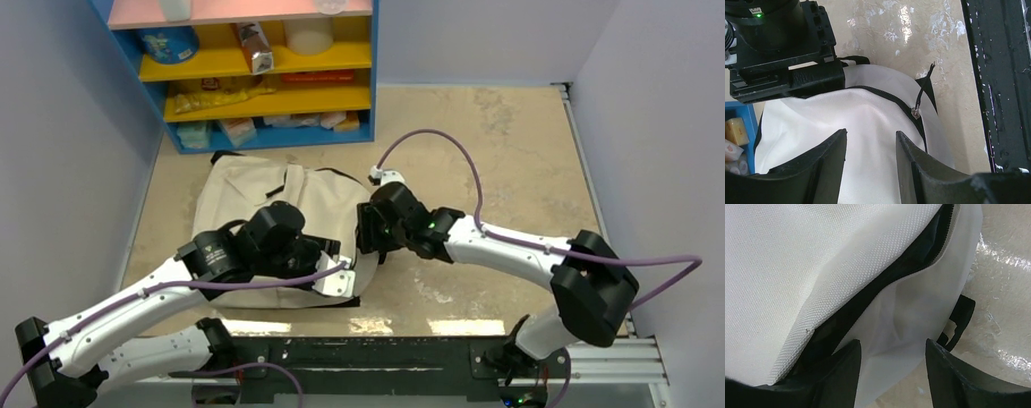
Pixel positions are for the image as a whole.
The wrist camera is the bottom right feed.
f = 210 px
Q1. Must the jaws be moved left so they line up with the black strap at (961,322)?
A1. Nope

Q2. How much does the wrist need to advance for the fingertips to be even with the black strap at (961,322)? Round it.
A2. 3 cm

